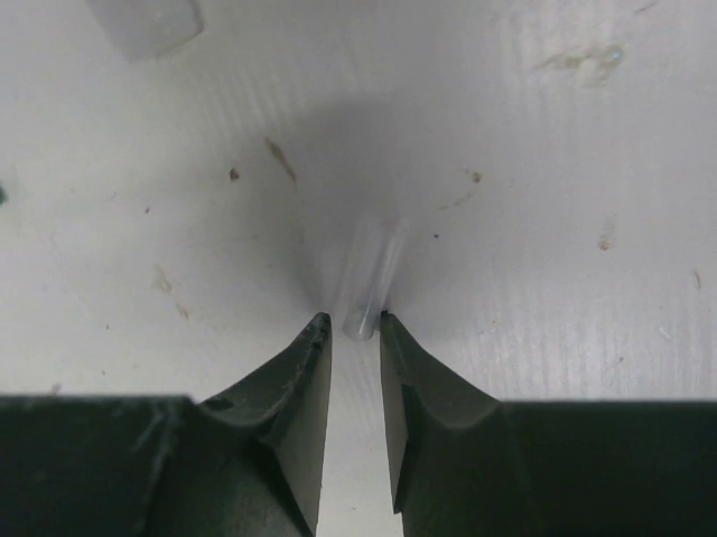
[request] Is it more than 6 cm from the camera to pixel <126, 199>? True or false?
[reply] true
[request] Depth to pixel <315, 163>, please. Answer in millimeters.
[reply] 129 mm
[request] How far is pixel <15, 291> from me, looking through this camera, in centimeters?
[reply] 17.2 cm
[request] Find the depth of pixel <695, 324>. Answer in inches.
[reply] 5.3 in
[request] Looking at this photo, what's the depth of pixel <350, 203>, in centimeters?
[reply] 13.3 cm
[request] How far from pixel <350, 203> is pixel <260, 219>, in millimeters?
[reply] 30 mm
